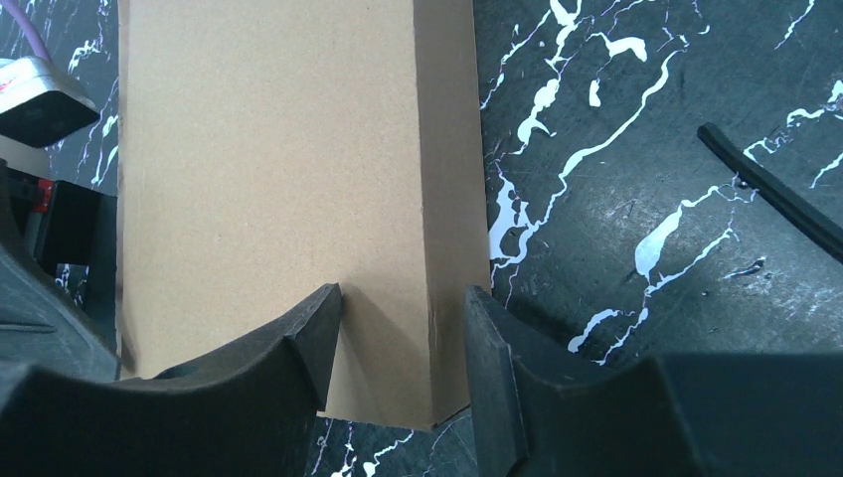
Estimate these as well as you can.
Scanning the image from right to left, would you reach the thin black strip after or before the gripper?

before

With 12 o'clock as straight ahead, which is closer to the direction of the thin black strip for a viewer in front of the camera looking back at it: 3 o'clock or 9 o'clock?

9 o'clock

